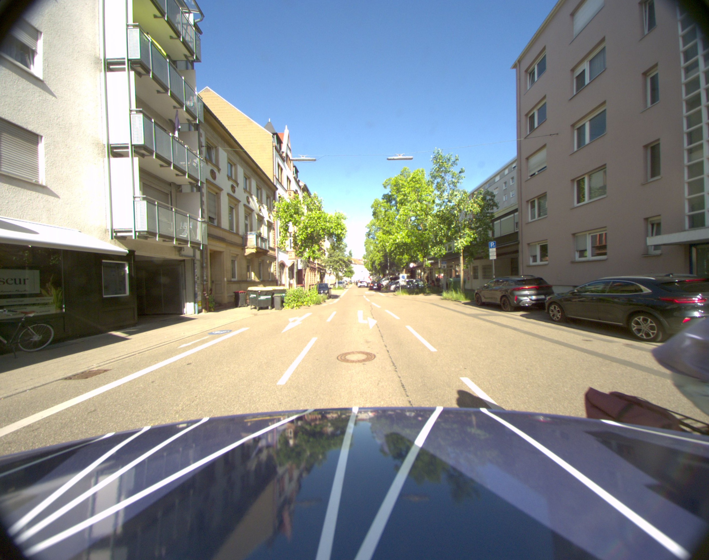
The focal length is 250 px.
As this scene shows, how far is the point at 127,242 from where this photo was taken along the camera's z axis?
29.2ft

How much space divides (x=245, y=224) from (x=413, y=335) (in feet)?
55.9

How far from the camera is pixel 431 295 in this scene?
22671mm

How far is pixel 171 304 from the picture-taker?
12.3 m

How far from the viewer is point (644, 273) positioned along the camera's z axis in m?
9.51

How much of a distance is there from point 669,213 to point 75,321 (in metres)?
19.4

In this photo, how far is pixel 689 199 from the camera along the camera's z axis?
834cm

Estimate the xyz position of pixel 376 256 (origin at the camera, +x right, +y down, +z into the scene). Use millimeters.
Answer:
(5370, -6747, 64384)

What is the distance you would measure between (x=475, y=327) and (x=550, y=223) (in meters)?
10.2

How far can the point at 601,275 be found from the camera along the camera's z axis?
1120 cm

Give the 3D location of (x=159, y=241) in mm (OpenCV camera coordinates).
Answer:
(-7073, -1468, 8950)

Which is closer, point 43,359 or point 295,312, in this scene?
point 43,359

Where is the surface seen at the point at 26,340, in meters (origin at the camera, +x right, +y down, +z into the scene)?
(-7.76, 1.35, 5.86)

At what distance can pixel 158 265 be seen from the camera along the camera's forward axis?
12.5 metres

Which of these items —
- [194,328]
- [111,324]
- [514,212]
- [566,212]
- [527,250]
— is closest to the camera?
[111,324]

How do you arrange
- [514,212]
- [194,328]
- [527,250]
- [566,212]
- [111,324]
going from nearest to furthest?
[111,324] < [194,328] < [566,212] < [527,250] < [514,212]

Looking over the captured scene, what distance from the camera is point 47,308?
6.75 metres

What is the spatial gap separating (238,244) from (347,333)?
1293cm

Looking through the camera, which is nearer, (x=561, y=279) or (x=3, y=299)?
(x=3, y=299)

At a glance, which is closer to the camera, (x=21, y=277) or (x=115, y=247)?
(x=21, y=277)

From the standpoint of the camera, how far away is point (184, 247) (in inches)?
414

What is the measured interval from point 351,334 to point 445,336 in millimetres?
2783

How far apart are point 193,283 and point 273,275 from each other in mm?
11810
